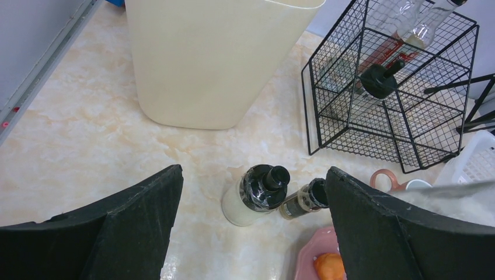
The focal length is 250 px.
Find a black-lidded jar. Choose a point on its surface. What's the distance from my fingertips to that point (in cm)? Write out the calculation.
Where the fingertips would meet: at (251, 172), depth ≈ 14.9 cm
Black-lidded jar: at (255, 196), depth ≈ 29.8 cm
Forward = object depth - fingertip depth = 29.8 - 14.9 = 14.9 cm
Right of the fingertips ≈ 0.4 cm
Down from the fingertips ≈ 4.8 cm
Distance = sqrt(forward^2 + right^2 + down^2) = sqrt(14.9^2 + 0.4^2 + 4.8^2) = 15.7 cm
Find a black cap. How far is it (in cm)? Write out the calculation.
Position in the image: (277, 177)
Opposite edges: (267, 189), (286, 169)
Size in the image = sqrt((286 - 267)^2 + (189 - 169)^2) = 28 px
Real size ≈ 3.2 cm
Distance from the camera = focal length * real size / size in the image = 250 * 3.2 / 28 = 28.6 cm
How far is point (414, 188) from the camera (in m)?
0.40
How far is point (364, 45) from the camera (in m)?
0.44
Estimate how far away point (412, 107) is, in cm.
66.2
